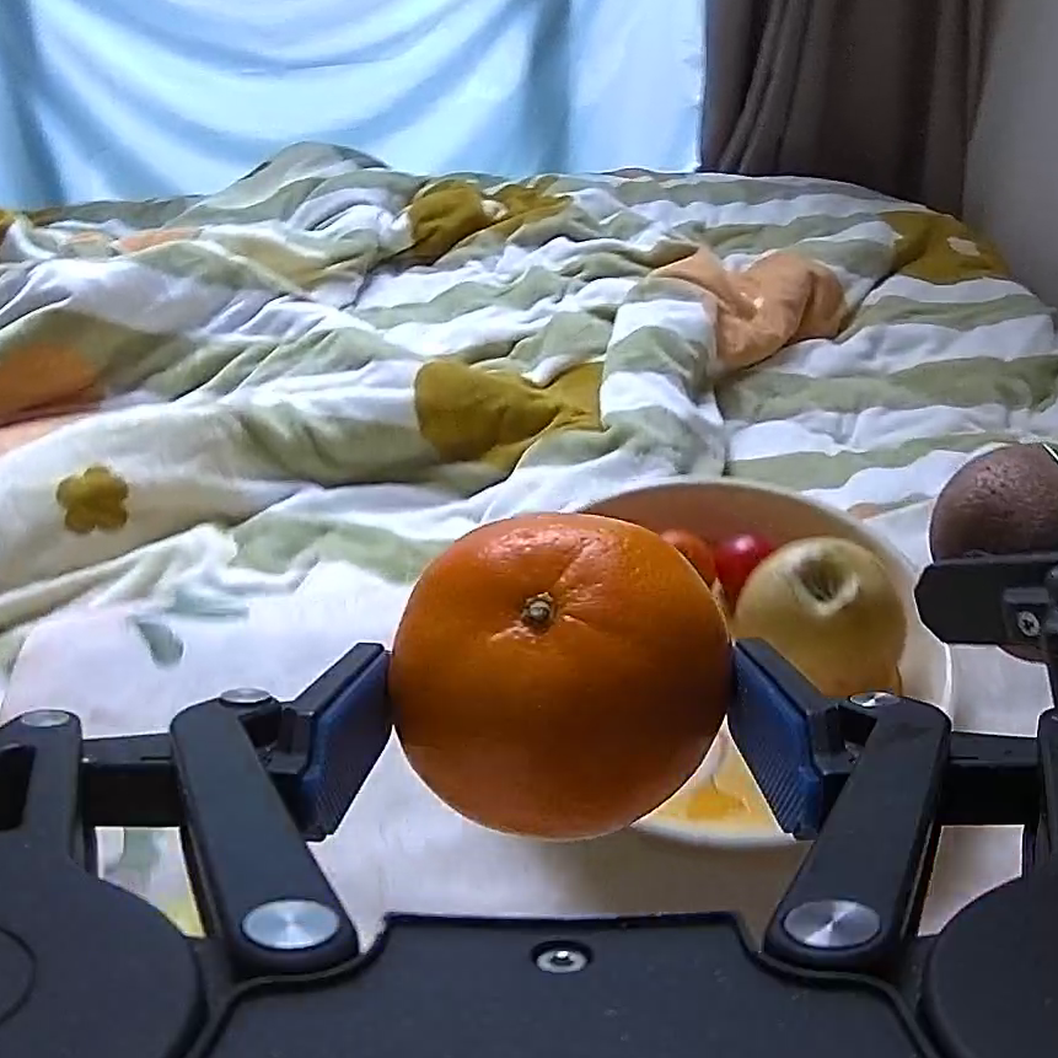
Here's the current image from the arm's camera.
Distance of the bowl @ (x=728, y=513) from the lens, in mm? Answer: Maybe 434 millimeters.
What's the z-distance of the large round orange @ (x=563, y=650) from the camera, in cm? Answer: 12.5 centimeters.
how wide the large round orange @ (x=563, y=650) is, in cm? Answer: Close to 5.1 centimeters.
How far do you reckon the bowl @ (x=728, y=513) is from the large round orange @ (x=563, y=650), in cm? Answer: That's roughly 31.9 centimeters.
